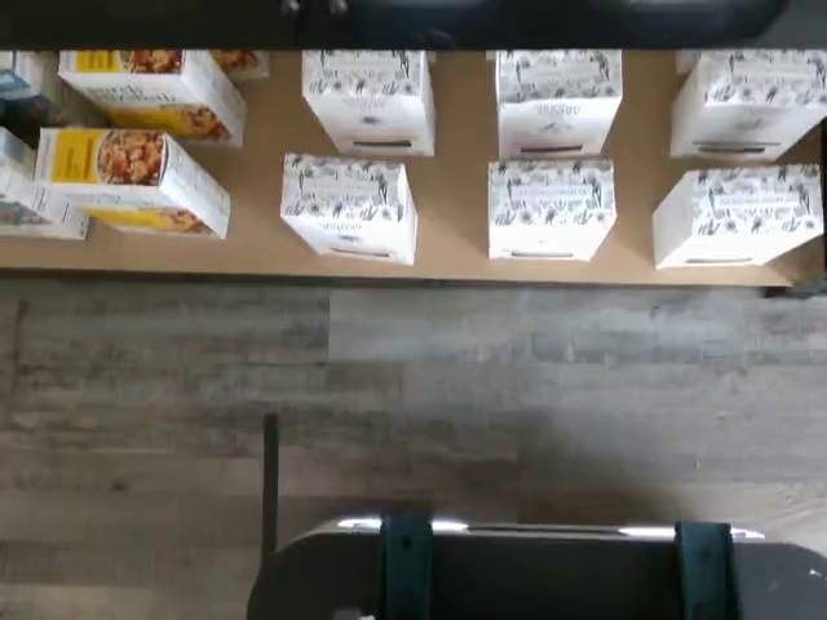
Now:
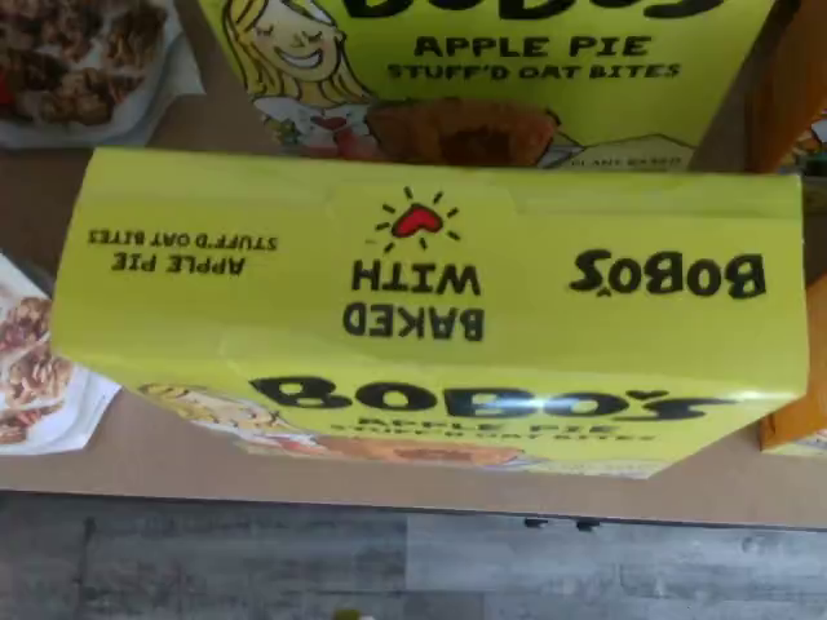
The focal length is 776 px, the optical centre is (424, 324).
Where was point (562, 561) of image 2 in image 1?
[478, 331]
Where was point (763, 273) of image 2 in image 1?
out of view
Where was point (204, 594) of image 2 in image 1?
[136, 368]
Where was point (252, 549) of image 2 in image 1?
[181, 326]
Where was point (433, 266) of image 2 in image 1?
out of view
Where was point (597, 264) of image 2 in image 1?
out of view
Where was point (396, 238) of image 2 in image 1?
out of view
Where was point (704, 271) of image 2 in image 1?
out of view
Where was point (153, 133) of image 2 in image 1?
out of view
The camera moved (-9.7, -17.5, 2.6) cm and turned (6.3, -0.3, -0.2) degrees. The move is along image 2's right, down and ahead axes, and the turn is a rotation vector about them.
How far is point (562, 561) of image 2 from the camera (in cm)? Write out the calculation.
In image 1: (478, 331)
Lens distortion: small
With the camera's turn undone = (478, 331) rotated by (-6.3, 0.3, 0.2) degrees = (482, 417)
Shift in y = 417 - 561 = -144 px
Pixels from centre = 417 - 324 = 93 px
Depth = (focal length * move down - pixels from centre * move ahead) / shift = (776 * (-17.5) - 93 * 2.6) / (-144) = (-13580 - 241.8) / (-144) = -13821.8 / (-144) = 96.0 cm
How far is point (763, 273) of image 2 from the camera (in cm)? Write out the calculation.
In image 1: out of view, so can't triangulate
Depth: about 15.4 cm
